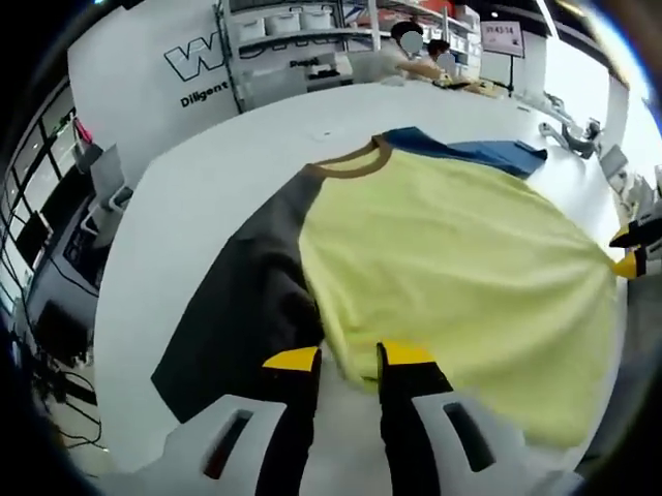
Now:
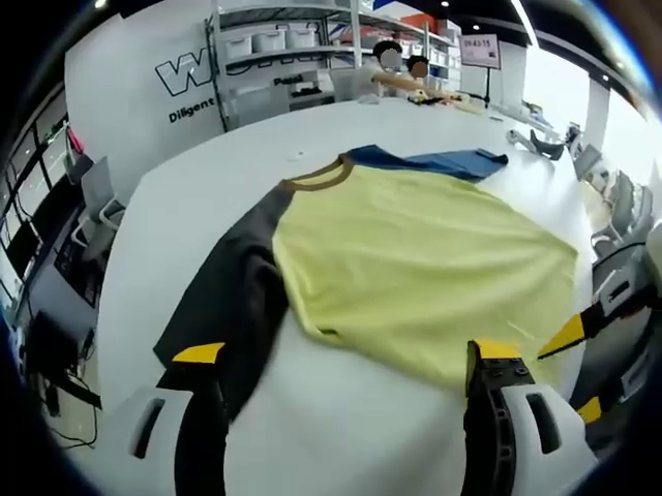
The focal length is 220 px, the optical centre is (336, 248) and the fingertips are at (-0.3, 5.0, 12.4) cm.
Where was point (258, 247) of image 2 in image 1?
[280, 250]
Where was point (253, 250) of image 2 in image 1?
[275, 255]
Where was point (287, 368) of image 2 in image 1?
[327, 420]
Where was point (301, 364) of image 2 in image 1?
[342, 417]
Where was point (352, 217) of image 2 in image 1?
[398, 215]
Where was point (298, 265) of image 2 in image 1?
[334, 278]
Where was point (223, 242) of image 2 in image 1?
[236, 241]
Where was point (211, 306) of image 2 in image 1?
[221, 327]
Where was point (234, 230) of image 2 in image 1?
[249, 225]
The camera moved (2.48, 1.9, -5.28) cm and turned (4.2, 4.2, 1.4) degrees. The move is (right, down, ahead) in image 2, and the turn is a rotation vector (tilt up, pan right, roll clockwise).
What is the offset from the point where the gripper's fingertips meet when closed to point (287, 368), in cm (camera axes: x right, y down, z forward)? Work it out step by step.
In image 1: (327, 420)
Lens distortion: too large to triangulate
Estimated depth ≈ 14.9 cm
Right of the camera ≈ -3.8 cm
Down from the camera ≈ 9.3 cm
Offset = (right, down, depth) - fingertips = (-3.8, 9.3, 14.9) - (-0.3, 5.0, 12.4) = (-3.5, 4.3, 2.5) cm
Is that point where the fingertips would close? no
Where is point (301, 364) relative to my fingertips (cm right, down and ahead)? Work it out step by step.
In image 1: (342, 417)
Lens distortion: too large to triangulate
Estimated depth ≈ 15.1 cm
Right of the camera ≈ -2.7 cm
Down from the camera ≈ 8.9 cm
Offset = (right, down, depth) - fingertips = (-2.7, 8.9, 15.1) - (-0.3, 5.0, 12.4) = (-2.4, 3.9, 2.7) cm
Is that point where the fingertips would close? no
